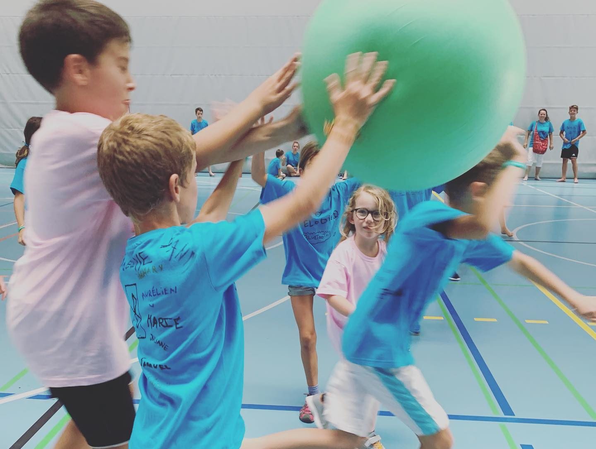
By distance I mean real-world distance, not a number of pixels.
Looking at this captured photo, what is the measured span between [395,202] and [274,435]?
1.80 metres

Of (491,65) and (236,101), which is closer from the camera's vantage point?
(491,65)

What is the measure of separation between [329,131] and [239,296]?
3383 millimetres

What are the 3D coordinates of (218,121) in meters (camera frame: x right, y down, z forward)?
(-0.22, -0.28, 1.41)

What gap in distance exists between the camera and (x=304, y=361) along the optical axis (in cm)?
279

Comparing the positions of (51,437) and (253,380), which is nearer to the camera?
(51,437)

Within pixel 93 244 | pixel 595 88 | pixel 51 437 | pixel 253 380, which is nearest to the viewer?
pixel 93 244

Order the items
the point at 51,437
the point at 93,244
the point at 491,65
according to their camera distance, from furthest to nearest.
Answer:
1. the point at 51,437
2. the point at 93,244
3. the point at 491,65

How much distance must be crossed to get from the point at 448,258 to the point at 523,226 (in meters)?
6.05

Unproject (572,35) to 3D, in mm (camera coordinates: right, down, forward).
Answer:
(6450, -4439, 12156)

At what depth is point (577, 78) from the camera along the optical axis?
12320 mm

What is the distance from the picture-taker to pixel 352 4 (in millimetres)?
1184

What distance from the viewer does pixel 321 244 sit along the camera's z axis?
2.99m

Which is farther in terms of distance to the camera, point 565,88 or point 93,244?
point 565,88

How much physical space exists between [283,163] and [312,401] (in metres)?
9.99

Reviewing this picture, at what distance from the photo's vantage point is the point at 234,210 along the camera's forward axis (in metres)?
8.17

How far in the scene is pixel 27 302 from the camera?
1.38m

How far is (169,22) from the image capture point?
12.8m

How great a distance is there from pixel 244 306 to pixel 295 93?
3012 mm

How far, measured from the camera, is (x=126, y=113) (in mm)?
1386

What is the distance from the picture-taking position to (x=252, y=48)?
1285 cm

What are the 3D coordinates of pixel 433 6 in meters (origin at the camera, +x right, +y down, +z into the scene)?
(0.30, -0.48, 1.13)

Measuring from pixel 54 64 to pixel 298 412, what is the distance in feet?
6.95
